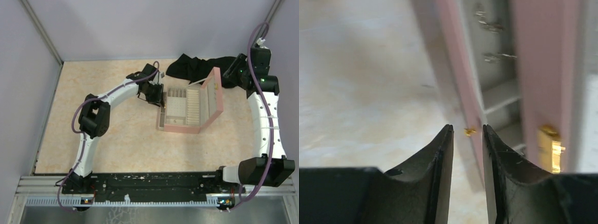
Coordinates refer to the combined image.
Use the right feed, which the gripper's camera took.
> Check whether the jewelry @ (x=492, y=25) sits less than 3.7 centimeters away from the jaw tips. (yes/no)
No
